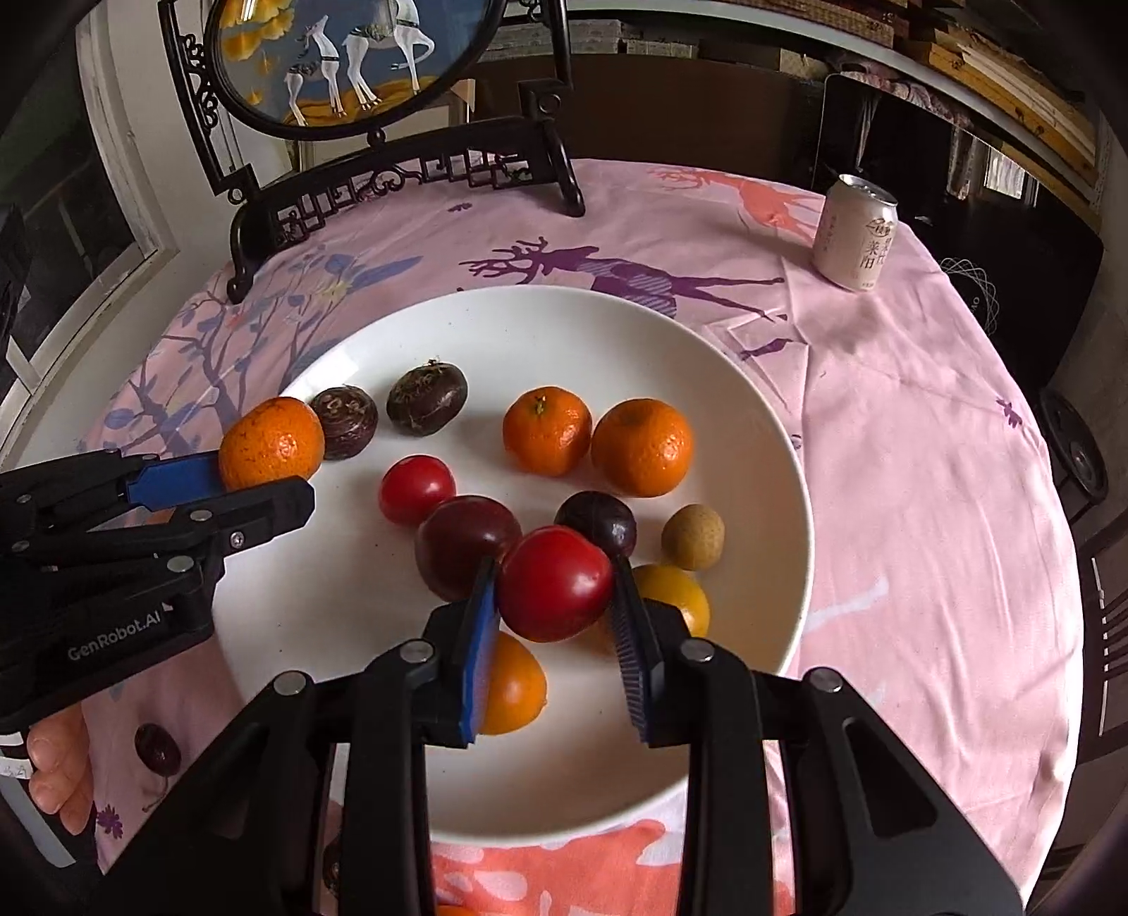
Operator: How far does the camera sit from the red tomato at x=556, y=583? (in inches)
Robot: Roughly 4.0 in
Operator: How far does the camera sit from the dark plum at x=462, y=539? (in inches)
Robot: Roughly 5.5 in
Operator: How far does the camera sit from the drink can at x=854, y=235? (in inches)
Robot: Roughly 9.6 in
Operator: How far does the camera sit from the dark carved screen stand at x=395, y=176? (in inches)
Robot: Roughly 14.4 in
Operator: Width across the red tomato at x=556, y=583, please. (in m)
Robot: Roughly 0.031 m
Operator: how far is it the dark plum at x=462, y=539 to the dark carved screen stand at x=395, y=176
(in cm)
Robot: Roughly 42.5 cm
